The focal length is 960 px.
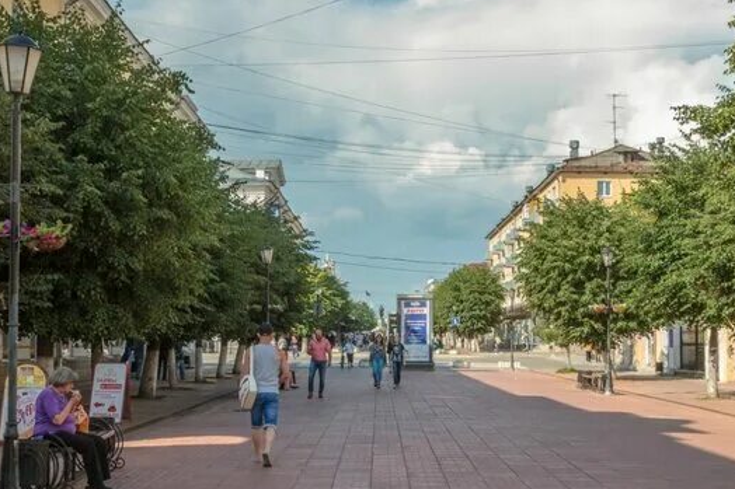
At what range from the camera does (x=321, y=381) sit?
90.8 feet

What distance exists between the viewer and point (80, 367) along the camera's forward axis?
1365 inches

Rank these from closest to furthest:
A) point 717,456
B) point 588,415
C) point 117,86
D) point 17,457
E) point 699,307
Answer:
1. point 17,457
2. point 717,456
3. point 117,86
4. point 588,415
5. point 699,307

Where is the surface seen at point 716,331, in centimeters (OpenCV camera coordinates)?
(1032, 257, 2812)

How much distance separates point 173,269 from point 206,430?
3.22 meters

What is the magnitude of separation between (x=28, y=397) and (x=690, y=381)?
31021 mm

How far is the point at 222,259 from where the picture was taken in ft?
90.2

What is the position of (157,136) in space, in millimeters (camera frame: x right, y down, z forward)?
(-3751, -1927, 17337)

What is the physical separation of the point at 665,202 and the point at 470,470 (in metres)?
17.9

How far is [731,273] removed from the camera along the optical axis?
79.6 ft

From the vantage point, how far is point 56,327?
664 inches

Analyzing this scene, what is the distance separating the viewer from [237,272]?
92.5 feet

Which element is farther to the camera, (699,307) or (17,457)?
(699,307)

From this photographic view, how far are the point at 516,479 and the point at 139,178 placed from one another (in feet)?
28.1

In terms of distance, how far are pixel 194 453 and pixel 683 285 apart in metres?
17.0

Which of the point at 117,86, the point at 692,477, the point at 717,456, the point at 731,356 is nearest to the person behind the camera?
the point at 692,477

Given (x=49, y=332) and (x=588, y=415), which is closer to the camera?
(x=49, y=332)

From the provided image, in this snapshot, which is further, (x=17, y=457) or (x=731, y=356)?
(x=731, y=356)

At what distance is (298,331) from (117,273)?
107ft

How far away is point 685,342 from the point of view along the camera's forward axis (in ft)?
145

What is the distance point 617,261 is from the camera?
124ft

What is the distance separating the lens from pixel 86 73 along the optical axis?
16836 mm

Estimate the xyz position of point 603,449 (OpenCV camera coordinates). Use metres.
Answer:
(3.69, 3.20, 14.79)
